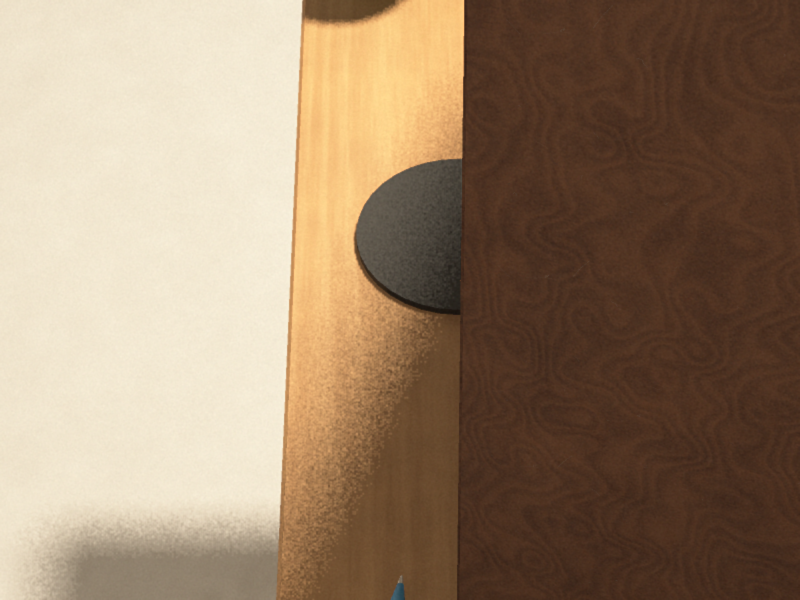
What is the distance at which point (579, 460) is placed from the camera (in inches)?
26.96

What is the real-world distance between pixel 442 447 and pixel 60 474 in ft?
2.789

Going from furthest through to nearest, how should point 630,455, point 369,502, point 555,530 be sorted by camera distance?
point 369,502, point 555,530, point 630,455

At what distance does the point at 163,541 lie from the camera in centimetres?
159.5

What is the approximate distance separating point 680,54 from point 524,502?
241 millimetres

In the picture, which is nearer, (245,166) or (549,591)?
(549,591)

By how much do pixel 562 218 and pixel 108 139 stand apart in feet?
4.479

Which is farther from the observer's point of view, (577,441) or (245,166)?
(245,166)

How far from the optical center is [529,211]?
0.597 meters

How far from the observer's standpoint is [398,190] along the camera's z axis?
0.954m

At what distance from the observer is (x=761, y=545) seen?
2.239ft

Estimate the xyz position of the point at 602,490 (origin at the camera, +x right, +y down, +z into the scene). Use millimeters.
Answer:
(74, 70, 693)

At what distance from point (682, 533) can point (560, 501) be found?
0.047 meters

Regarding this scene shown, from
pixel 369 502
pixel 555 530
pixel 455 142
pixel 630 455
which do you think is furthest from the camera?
pixel 455 142

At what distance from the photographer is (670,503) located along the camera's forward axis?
684 mm

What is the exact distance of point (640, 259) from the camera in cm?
59.5

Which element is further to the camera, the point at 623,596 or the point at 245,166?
the point at 245,166

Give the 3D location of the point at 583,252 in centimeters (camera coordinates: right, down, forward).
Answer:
(5.8, -1.5, 60.2)

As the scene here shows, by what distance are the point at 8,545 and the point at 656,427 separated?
3.418ft

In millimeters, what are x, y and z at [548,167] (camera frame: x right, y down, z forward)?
(45, -40, 579)

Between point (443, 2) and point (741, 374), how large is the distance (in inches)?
19.01

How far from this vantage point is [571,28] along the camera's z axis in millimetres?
535

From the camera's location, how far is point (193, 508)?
5.302 feet
